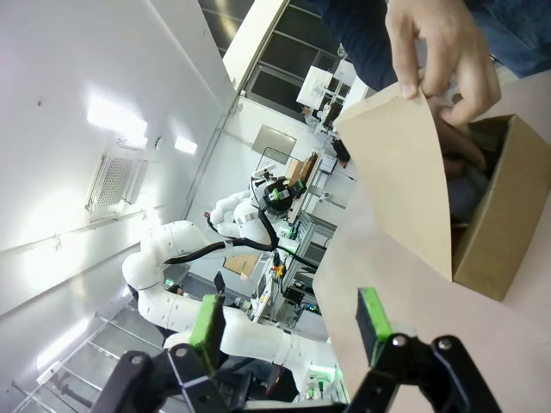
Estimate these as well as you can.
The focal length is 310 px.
Please tell me the depth of the spot at pixel (96, 61) as seen from the camera. A rough figure will do.

The distance between the lens and the spot at pixel (96, 61) is 6 feet.

Looking at this photo, what's the depth of the spot at pixel (36, 332)? A rough figure will do.

The z-distance from the camera to the spot at pixel (36, 332) is 7 feet.

Distance of the spot at pixel (263, 62) from camera < 40 feet? Reply YES or NO.

YES.

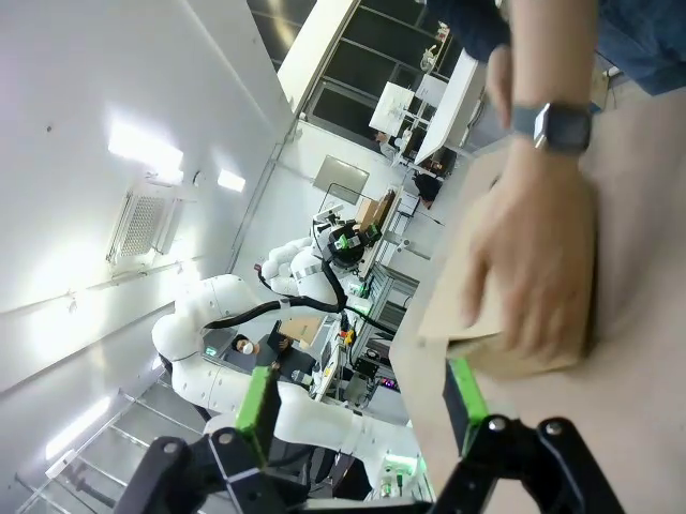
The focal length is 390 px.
Please tell me the depth of the spot at pixel (351, 172) as seen from the camera. A rough figure will do.

The distance between the lens and the spot at pixel (351, 172) is 19 feet.

Looking at this photo, what's the depth of the spot at pixel (150, 25)? A rough figure will do.

The z-distance from the camera to the spot at pixel (150, 25) is 6 feet.

Distance of the spot at pixel (257, 132) from camera < 20 feet? Reply YES or NO.

YES.

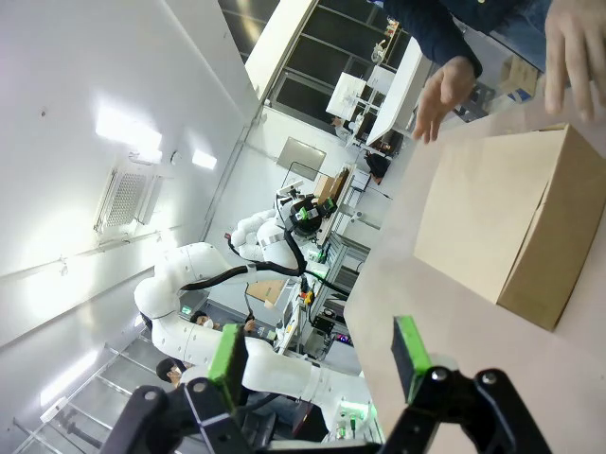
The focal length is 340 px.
Please tell me the depth of the spot at pixel (158, 154) as seen from the camera. A rough figure will do.

The distance between the lens and the spot at pixel (158, 154) is 10 feet.

Looking at this photo, what's the depth of the spot at pixel (149, 356)? A rough figure will do.

The z-distance from the camera to the spot at pixel (149, 356) is 12 feet.

Distance of the spot at pixel (434, 257) from camera < 2.2 feet? Reply YES or NO.

YES.

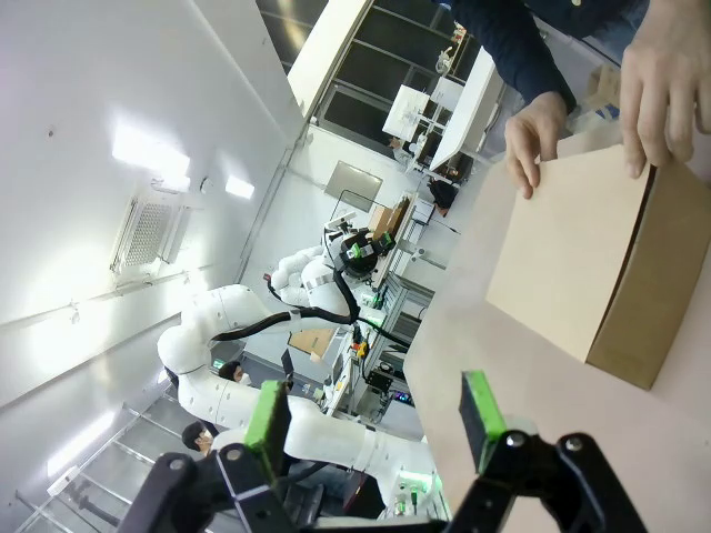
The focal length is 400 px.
Please tell me the depth of the spot at pixel (414, 47) as seen from the camera. A rough figure will do.

The distance between the lens and the spot at pixel (414, 47) is 18 feet.

Looking at this photo, what's the depth of the spot at pixel (281, 150)? A rough figure will do.

The z-distance from the camera to the spot at pixel (281, 150) is 17 feet.

Distance of the spot at pixel (313, 424) from camera < 5 feet? Reply YES or NO.

YES.

